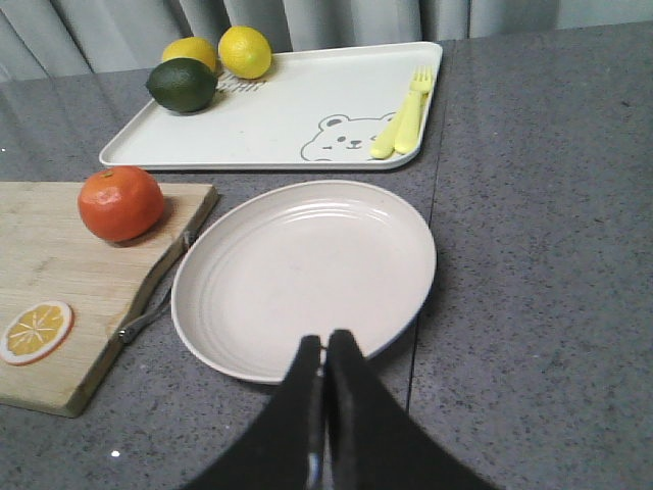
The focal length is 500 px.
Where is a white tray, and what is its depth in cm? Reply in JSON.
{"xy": [280, 121], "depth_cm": 59.0}
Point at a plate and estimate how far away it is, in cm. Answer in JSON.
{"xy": [318, 257], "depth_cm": 40.3}
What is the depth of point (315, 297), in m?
0.372
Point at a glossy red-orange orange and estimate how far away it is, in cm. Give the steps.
Pixel: (120, 203)
Edge pixels: (111, 168), (131, 238)
Apparent size = √((131 - 111)² + (238 - 168)²) = 73 px
Real size ≈ 6.7 cm
Distance = focal length × real size / apparent size = 500 × 6.7 / 73 = 45.9 cm
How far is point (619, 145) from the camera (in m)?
0.423
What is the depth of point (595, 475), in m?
0.245
